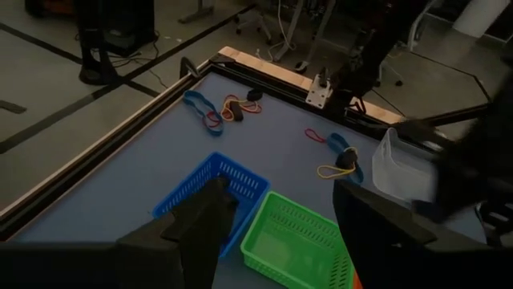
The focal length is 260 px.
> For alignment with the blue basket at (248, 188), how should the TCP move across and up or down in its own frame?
Shift 0.027 m to the left and 0.164 m down.
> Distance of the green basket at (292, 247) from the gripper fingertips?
I'd put it at 0.336 m.
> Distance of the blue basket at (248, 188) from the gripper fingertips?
I'd put it at 0.342 m.
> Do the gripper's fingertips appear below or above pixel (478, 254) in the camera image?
The gripper's fingertips appear above pixel (478, 254) in the camera image.
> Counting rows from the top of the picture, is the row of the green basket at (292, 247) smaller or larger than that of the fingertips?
The row number is larger for the green basket at (292, 247).
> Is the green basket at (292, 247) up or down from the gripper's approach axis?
Move down.
